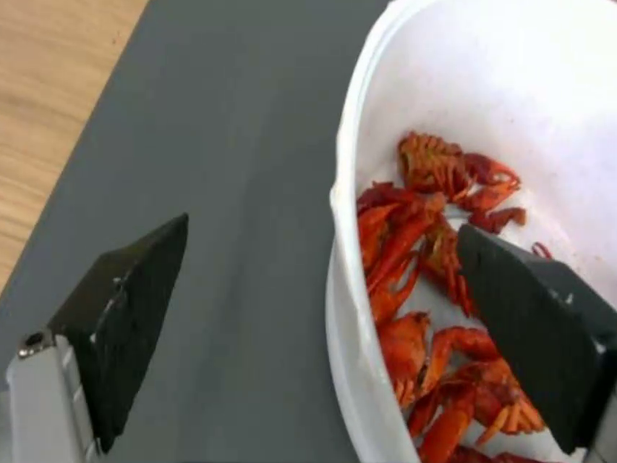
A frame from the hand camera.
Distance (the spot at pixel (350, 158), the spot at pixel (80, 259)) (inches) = 5.9
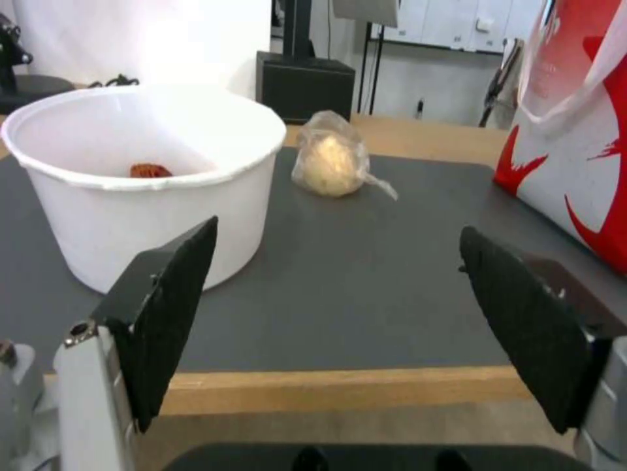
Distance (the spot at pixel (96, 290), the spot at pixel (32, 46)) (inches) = 28.4
